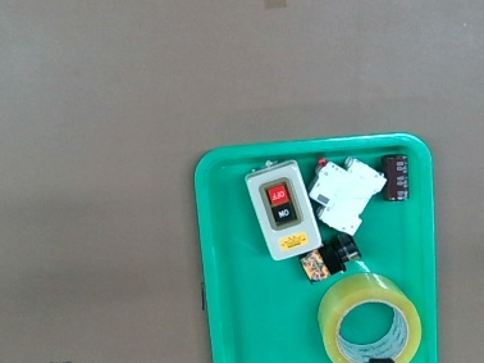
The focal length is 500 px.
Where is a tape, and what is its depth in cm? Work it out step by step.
Location: (360, 289)
Endpoints: (321, 335), (417, 311)
Size in pixels = √((417 - 321)² + (335 - 311)²) = 99 px
Physical size ≈ 11.0 cm
Depth = focal length · physical size / size in pixels = 500 · 11.0 / 99 = 55.6 cm
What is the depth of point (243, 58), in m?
0.553
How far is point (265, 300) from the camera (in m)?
0.593
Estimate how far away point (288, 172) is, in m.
0.533
